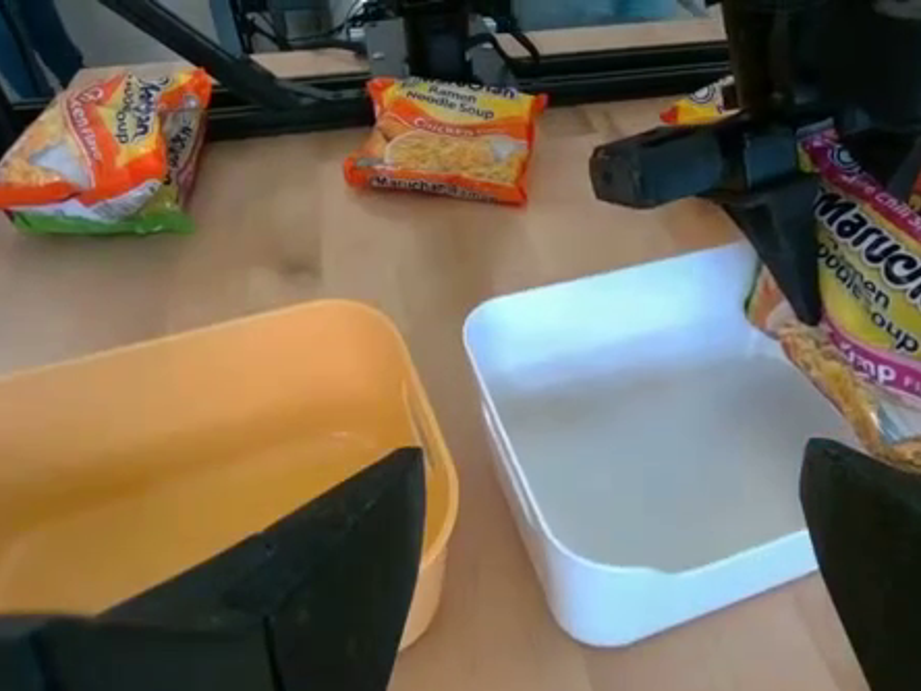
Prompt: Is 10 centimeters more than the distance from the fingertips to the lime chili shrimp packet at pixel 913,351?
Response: no

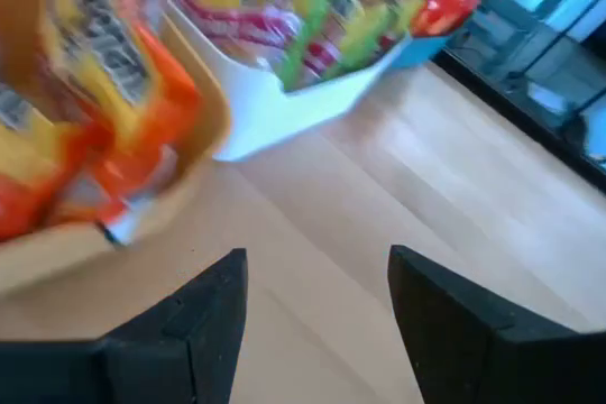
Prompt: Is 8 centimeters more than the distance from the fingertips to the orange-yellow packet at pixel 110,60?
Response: no

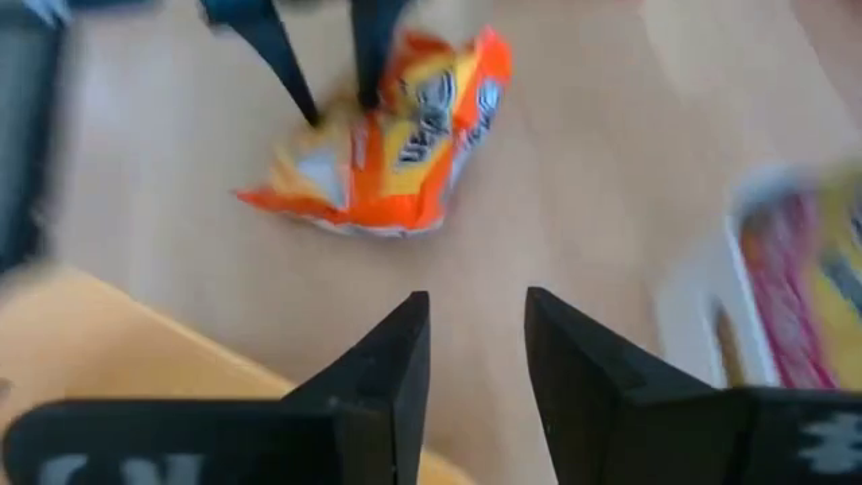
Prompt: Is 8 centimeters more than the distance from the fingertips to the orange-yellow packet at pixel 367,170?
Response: no

